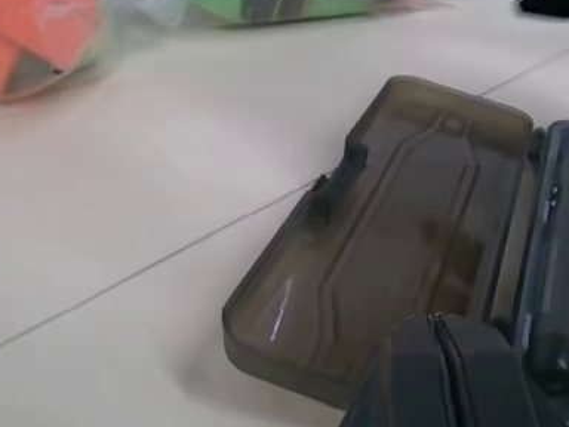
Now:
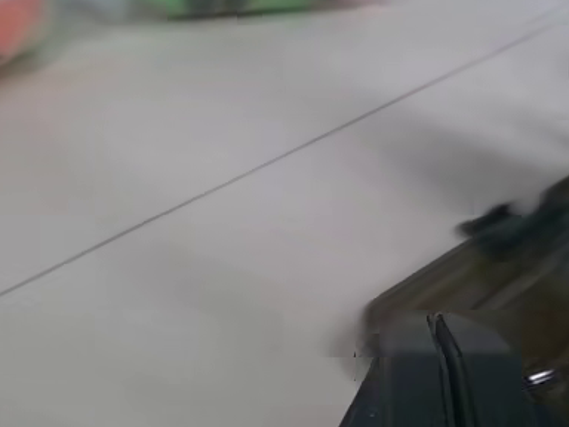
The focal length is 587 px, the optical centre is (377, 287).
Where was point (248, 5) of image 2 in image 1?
[305, 12]
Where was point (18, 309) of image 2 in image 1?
[79, 331]
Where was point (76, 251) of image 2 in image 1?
[137, 268]
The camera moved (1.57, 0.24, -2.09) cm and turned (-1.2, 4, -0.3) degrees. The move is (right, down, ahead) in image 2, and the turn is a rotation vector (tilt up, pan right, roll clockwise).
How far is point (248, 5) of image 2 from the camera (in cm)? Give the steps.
Match in image 1: (305, 12)
Lens distortion: small
With the camera's turn undone = (305, 12) rotated by (1.2, -4, 0.3) degrees = (264, -7)
Parallax in x = 264 − 248 = 16 px
Pixels from centre = 264 − 377 = -113 px
Depth = (focal length × move right − pixels from centre × move ahead) ÷ parallax = (587 × 1.57 − (-113) × (-2.09)) ÷ 16 = (921.59 − 236.17) ÷ 16 = 685.42 ÷ 16 = 42.8 cm
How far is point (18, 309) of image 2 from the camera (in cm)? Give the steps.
Match in image 1: (79, 331)
Lens distortion: small
With the camera's turn undone = (79, 331) rotated by (1.2, -4, 0.3) degrees = (26, 318)
Parallax in y = 318 − 309 = 9 px, too small to triangulate
Estimated depth ≈ 21.3 cm
